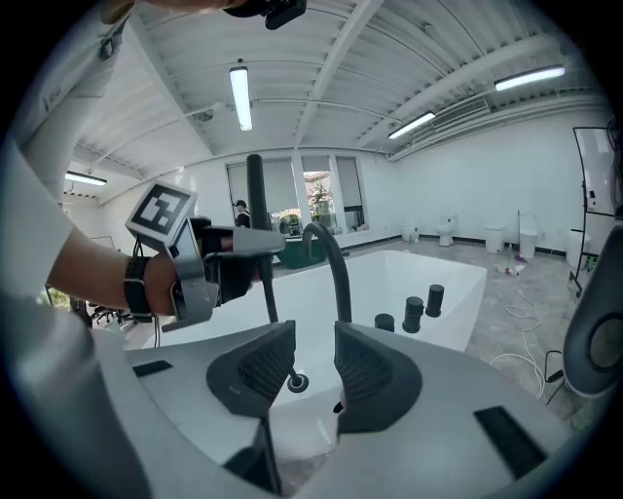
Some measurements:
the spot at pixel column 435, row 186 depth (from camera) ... 293 cm
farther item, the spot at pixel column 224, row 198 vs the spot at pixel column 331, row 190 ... The spot at pixel column 331, row 190
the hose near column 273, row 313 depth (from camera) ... 21 cm
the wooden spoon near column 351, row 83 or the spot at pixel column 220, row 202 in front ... No wooden spoon in view
